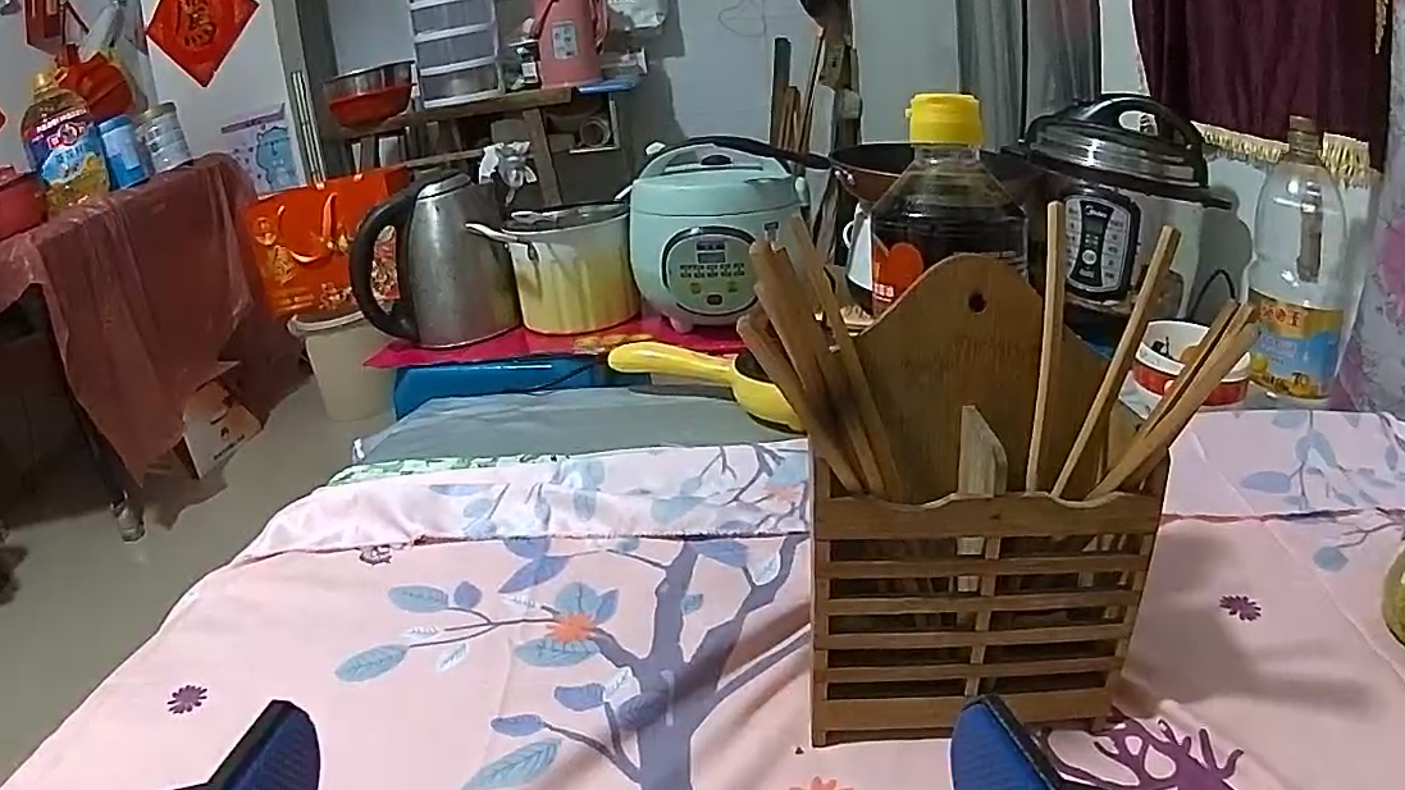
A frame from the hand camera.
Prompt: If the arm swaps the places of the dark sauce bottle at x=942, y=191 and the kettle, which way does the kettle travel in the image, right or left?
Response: right

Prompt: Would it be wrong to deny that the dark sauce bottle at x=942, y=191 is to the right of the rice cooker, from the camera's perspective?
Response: yes

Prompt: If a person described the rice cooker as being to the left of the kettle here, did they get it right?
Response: no

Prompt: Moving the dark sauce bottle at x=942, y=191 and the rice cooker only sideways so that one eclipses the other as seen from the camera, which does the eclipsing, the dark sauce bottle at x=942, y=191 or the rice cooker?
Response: the dark sauce bottle

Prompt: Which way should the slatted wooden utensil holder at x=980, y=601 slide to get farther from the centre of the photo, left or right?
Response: right

